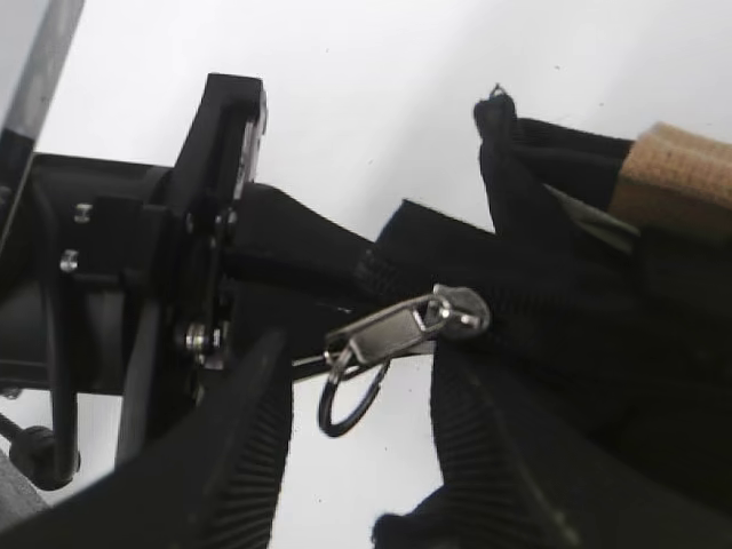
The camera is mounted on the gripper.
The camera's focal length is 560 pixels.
[request] Compute the depth of the spot at pixel (430, 232) in camera coordinates. Give it in meters.
[reply] 0.121 metres from the camera.
[request] How far does the spot at pixel (476, 527) lie from the point of view of this shot (meters)?
[reply] I'd say 0.087 metres.
[request] does the spot at pixel (625, 127) sit closer to the lens than the spot at pixel (484, 386) does
Yes or no?
[reply] no
[request] Please tell me the depth of the spot at pixel (546, 374) as seen from the camera. Give it in meters.
[reply] 0.110 metres, roughly.
